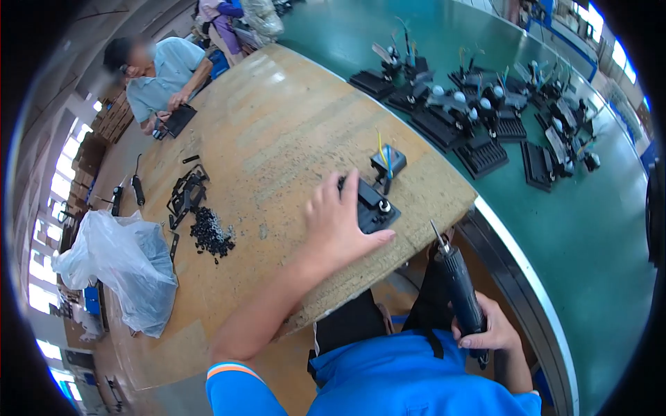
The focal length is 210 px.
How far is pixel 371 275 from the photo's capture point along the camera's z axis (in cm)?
27.9

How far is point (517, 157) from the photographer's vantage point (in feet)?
1.038

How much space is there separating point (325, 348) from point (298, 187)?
36.8cm

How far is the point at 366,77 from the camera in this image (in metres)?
0.435

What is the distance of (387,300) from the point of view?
0.955 m

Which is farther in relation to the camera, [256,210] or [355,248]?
[256,210]

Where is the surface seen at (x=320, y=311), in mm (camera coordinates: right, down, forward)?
(-25, 139, 275)

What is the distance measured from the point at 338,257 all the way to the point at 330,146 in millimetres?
216

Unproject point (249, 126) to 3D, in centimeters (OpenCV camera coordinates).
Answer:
(-21.9, -21.3, 46.1)

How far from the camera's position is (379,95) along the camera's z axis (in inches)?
16.41

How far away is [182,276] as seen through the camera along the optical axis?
0.350m

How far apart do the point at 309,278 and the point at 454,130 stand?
14.21 inches

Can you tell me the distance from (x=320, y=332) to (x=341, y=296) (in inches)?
9.78

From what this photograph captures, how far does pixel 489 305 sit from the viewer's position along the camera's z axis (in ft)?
0.699

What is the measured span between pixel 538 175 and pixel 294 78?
632 mm

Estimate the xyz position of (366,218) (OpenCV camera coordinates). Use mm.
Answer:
(38, 8, 288)

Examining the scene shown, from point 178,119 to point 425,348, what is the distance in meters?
0.976

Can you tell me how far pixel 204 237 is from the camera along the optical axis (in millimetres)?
365

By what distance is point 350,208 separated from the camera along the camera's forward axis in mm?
267
